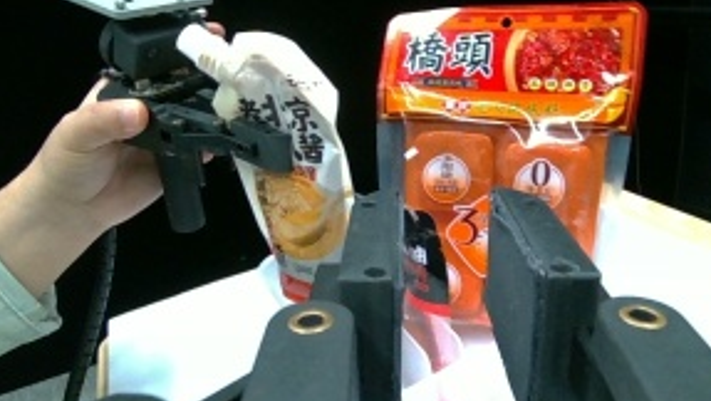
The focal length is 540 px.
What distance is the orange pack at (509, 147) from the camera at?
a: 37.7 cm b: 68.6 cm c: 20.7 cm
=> a
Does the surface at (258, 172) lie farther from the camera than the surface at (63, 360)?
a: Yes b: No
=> b
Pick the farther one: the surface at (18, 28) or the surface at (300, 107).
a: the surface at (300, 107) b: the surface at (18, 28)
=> b
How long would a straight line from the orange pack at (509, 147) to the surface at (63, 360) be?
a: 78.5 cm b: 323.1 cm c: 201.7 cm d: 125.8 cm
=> d
